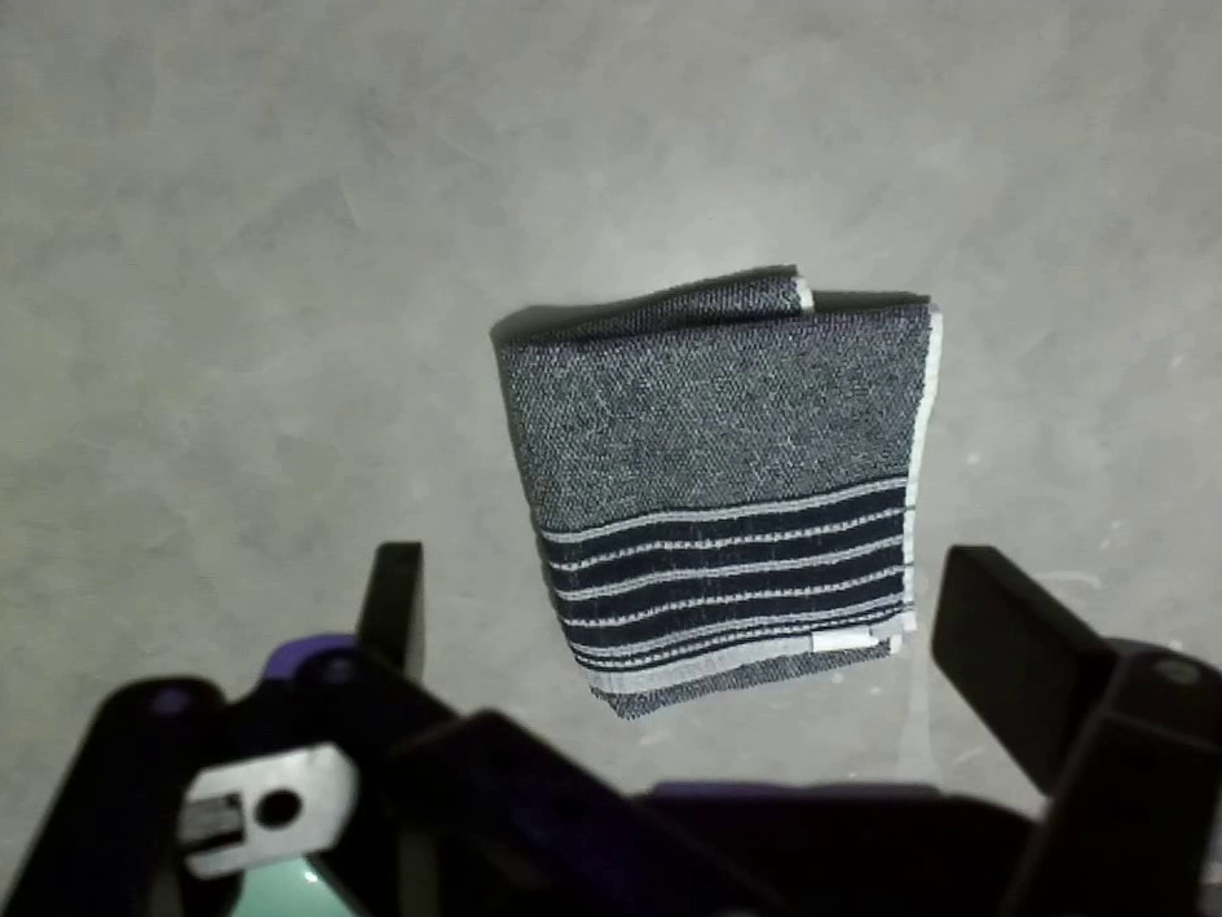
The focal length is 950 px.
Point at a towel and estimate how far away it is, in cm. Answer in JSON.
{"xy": [719, 405], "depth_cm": 53.4}
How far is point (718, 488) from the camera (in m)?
0.559
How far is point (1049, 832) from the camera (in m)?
0.081
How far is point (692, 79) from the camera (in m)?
0.499
